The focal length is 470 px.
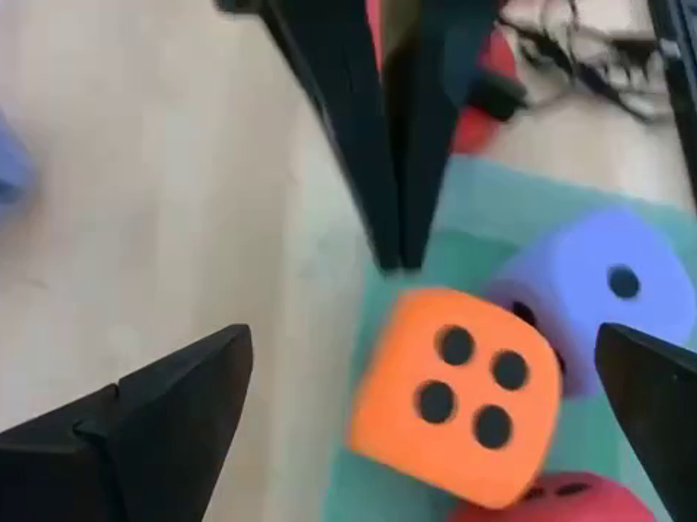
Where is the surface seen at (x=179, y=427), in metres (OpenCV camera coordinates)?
(-0.027, 0.027, 0.077)

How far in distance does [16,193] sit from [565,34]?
391 millimetres

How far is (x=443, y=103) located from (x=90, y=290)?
24.0 centimetres

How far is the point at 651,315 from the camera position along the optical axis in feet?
0.665

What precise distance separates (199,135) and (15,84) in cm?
11.6

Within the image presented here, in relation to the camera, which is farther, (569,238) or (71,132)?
(71,132)

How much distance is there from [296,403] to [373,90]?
20.0 cm

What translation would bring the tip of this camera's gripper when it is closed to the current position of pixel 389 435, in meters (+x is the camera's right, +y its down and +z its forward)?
(-0.001, 0.048, 0.071)

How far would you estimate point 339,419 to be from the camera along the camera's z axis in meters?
0.256

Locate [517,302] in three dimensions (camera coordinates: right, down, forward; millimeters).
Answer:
(82, 20, 222)

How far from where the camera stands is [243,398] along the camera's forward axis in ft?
0.338

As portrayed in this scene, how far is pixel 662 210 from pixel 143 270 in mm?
350

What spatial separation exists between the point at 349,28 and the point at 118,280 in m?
0.230

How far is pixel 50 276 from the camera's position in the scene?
266 mm

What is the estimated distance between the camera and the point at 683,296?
0.209 meters

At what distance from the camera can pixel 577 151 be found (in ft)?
1.098

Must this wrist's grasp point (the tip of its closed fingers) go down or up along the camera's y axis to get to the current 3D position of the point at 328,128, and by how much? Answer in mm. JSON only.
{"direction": "up", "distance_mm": 46}

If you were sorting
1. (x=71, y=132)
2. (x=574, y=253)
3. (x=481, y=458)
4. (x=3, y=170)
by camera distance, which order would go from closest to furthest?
(x=481, y=458) < (x=574, y=253) < (x=3, y=170) < (x=71, y=132)

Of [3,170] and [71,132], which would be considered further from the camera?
[71,132]

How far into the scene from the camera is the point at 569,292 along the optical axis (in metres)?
0.201

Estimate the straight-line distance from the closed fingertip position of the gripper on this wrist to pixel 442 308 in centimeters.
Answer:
9.2

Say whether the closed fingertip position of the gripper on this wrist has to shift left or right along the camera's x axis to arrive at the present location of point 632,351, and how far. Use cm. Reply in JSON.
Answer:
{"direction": "right", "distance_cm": 3.9}

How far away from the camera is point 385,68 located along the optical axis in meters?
0.112

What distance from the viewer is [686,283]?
0.694ft

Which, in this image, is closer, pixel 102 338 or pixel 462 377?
pixel 462 377

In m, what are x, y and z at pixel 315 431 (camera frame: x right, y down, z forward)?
(-0.017, 0.092, 0.252)

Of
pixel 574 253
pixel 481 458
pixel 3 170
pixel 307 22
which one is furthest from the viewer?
pixel 3 170
